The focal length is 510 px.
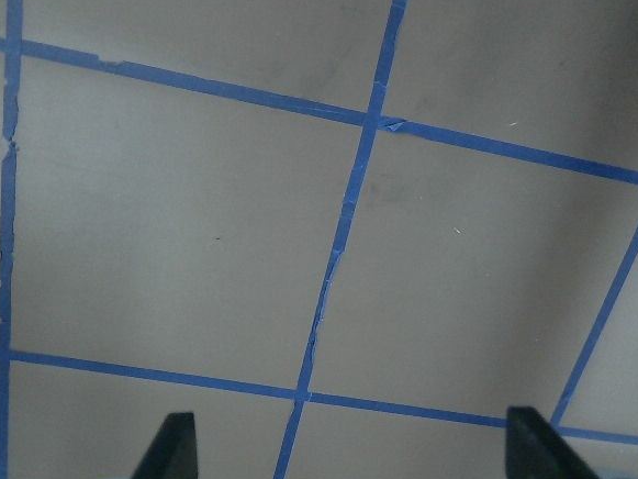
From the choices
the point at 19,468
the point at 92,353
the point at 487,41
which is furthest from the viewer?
the point at 19,468

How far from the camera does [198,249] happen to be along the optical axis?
1.261 feet

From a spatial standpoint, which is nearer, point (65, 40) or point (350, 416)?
point (65, 40)

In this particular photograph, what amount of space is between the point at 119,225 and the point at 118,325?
0.276 feet

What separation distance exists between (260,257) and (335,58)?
0.154m

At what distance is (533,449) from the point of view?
129mm

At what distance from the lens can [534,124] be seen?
0.372m

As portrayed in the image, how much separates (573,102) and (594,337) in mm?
204

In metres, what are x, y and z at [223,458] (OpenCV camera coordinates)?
(-0.085, 0.196, 0.455)

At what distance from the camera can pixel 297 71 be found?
1.135 ft

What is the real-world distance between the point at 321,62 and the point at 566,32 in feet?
0.556

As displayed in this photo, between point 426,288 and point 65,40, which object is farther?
point 426,288

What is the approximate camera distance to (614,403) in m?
0.468

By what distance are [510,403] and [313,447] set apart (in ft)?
0.591

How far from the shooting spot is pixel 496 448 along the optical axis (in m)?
0.476

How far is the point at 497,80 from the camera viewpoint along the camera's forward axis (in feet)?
1.179

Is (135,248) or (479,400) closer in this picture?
(135,248)

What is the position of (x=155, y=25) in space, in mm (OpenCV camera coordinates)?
(-106, -139, 328)

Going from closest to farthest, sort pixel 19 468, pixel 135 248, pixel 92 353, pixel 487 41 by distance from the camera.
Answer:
pixel 487 41 < pixel 135 248 < pixel 92 353 < pixel 19 468

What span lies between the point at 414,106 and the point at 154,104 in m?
0.180

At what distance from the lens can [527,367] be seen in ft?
1.465

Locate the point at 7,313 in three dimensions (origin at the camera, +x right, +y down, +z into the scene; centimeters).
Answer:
(-24.1, 5.7, 38.9)

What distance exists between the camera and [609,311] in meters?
0.434
